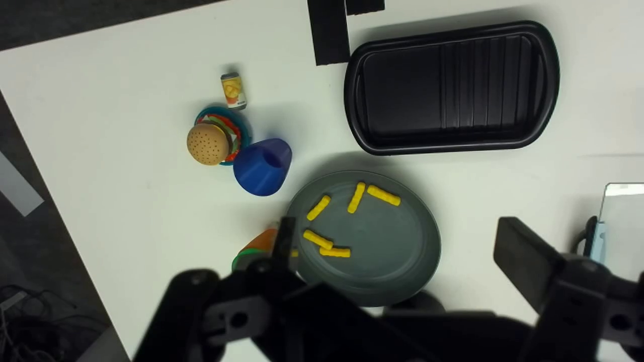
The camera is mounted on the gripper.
the spot at <545, 96> z-depth (mm): 443
camera range gap the spot at <437, 302> over the door located at <624, 227> (mm): 116
the spot at <224, 118> depth estimate (mm): 570
distance from camera to the spot at <374, 69> (mm): 505
distance from camera to the spot at <535, 96> (mm): 458
camera-to-spot at <275, 165> distance (mm): 523
camera-to-spot at <545, 98> distance (mm): 445
